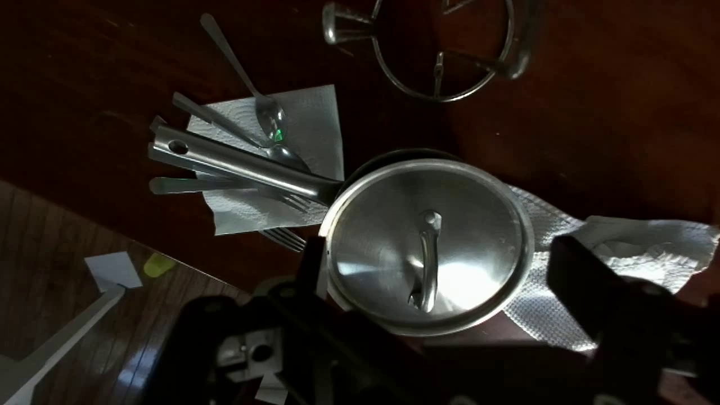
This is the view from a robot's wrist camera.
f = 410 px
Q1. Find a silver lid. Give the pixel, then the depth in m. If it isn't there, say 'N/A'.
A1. [405, 225], 0.35 meters

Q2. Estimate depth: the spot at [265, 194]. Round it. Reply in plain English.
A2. The camera is separated from the spot at [265, 194] by 0.44 meters.

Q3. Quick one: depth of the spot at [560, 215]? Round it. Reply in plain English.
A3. The scene depth at the spot at [560, 215] is 0.41 meters.

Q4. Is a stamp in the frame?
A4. no

